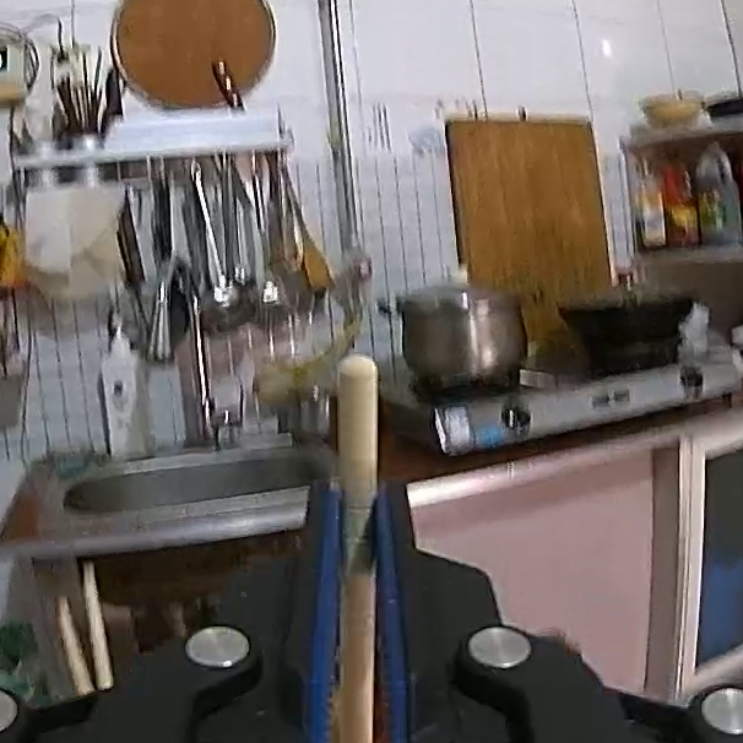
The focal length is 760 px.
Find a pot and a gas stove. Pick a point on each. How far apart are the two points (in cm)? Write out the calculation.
Pot: at (461, 331), depth: about 137.8 cm
Gas stove: at (549, 403), depth: about 130.1 cm
Difference in the image plane: about 19.6 cm
Depth difference = 137.8 - 130.1 = 7.7 cm
Distance = sqrt(difference in the image plane^2 + depth difference^2) = sqrt(19.6^2 + 7.7^2) = 21.1 cm
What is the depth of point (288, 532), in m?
1.159
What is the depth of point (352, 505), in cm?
12.4
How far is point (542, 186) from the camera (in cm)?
185.3
